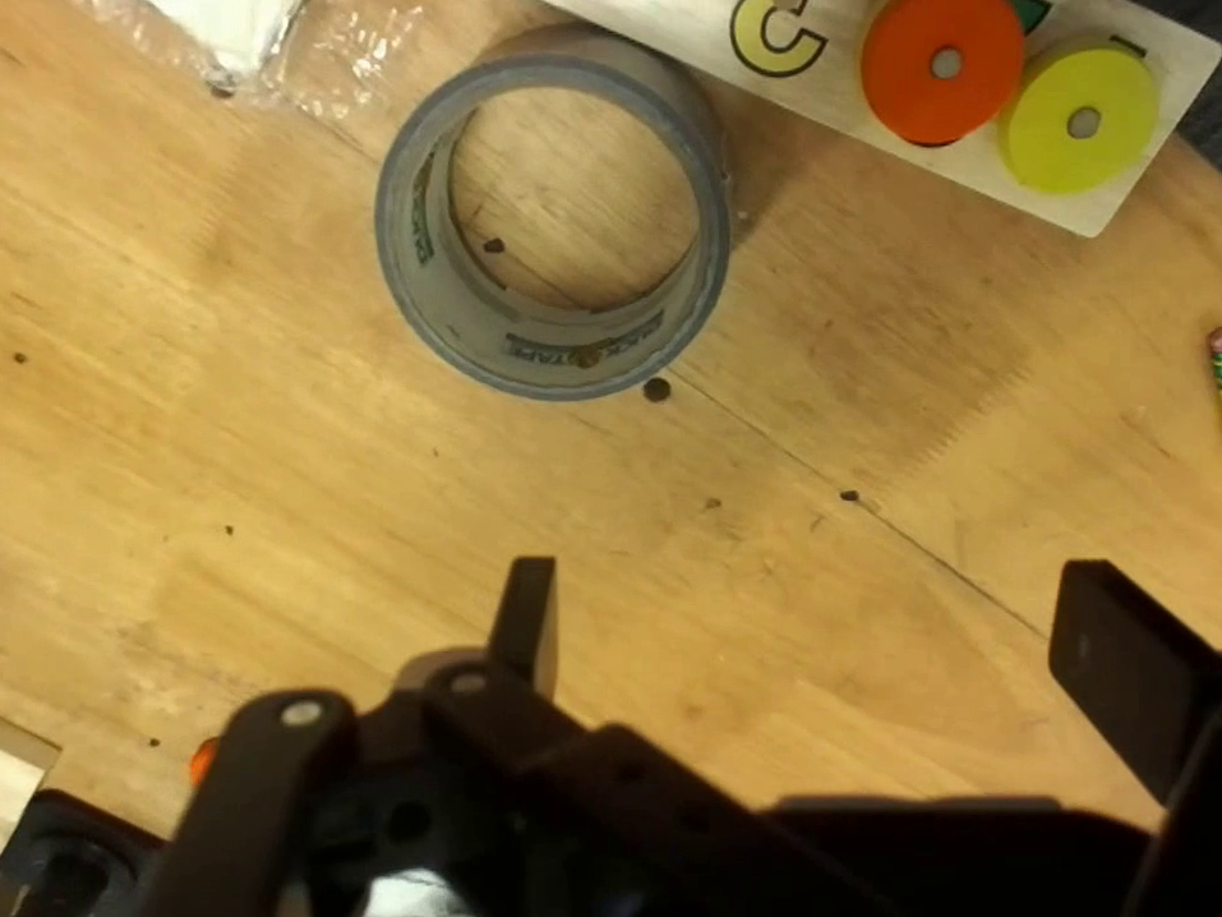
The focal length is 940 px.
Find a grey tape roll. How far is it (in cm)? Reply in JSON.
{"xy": [552, 353], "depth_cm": 27.0}
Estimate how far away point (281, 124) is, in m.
0.28
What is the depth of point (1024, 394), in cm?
29.7
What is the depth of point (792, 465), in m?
0.32
